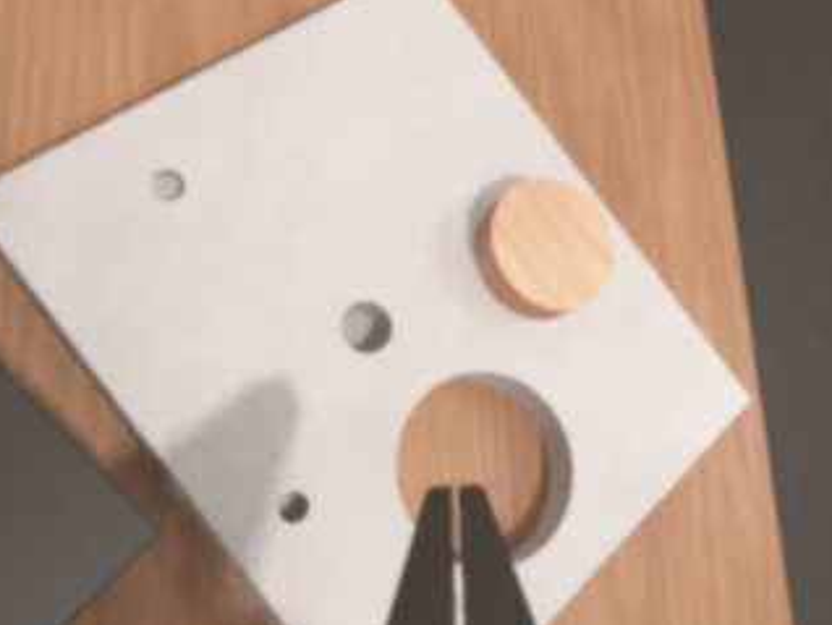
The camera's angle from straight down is 24 deg.
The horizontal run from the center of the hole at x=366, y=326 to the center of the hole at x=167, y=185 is 0.046 meters.
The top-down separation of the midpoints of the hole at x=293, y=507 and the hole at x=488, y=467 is 0.039 meters.
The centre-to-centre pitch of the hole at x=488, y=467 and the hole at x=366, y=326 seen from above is 0.036 meters.
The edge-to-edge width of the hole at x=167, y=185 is 0.006 meters.
